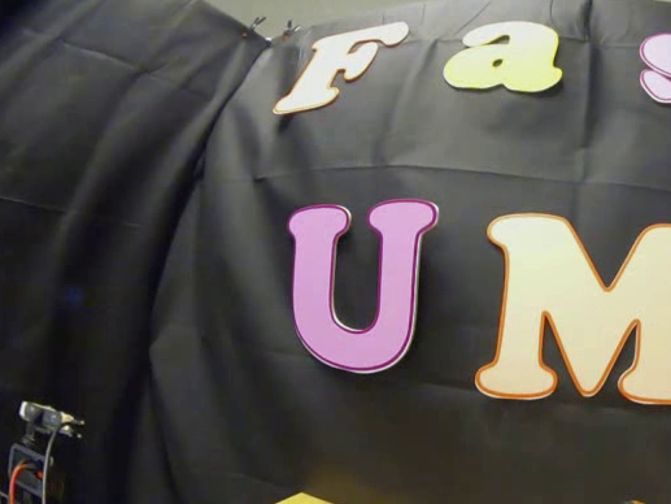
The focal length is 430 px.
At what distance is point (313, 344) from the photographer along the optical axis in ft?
2.36

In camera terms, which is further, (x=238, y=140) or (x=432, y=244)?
(x=238, y=140)

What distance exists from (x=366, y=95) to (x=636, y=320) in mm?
732

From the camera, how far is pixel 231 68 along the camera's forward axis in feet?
3.72

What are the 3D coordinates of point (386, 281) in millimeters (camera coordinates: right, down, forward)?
(81, 53, 663)

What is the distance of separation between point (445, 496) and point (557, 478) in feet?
0.64

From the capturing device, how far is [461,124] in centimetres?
71.7

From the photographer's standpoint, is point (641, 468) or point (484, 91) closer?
point (641, 468)

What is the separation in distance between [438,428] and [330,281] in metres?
0.33

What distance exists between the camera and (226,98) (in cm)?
111.0

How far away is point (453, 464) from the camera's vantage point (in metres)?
0.56

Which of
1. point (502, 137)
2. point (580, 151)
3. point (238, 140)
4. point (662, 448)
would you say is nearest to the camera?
point (662, 448)

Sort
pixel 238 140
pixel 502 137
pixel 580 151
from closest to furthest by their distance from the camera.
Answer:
pixel 580 151, pixel 502 137, pixel 238 140

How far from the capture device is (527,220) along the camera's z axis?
590 mm

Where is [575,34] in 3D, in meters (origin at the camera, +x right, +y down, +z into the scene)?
(0.426, -0.567, 0.686)

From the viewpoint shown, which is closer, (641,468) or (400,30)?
(641,468)

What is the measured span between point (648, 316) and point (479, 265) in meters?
0.27

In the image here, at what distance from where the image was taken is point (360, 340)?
0.67m

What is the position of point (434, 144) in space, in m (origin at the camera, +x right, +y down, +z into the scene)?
(0.162, -0.222, 0.724)

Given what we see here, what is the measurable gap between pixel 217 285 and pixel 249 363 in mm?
203

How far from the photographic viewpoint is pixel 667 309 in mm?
442

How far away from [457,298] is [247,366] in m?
0.45

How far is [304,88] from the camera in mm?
970
